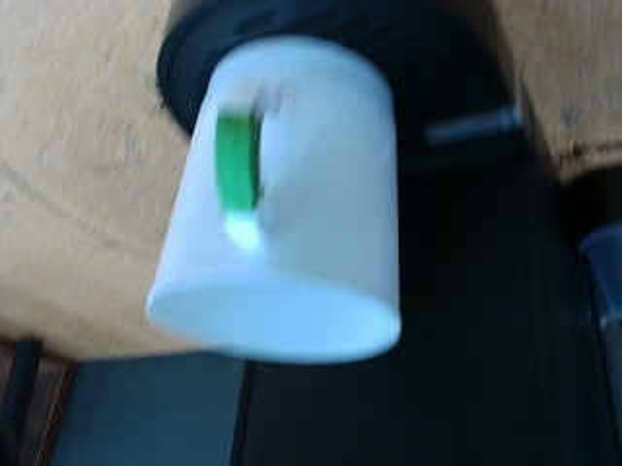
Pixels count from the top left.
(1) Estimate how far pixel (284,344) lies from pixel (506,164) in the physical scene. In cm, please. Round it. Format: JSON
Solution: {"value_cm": 11}
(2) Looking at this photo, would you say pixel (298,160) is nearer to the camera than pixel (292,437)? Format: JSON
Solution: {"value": true}
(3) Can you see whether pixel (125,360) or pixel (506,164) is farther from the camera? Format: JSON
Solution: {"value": "pixel (125,360)"}
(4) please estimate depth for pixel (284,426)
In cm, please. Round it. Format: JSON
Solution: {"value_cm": 21}
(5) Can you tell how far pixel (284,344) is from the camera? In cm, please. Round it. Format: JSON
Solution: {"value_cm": 19}
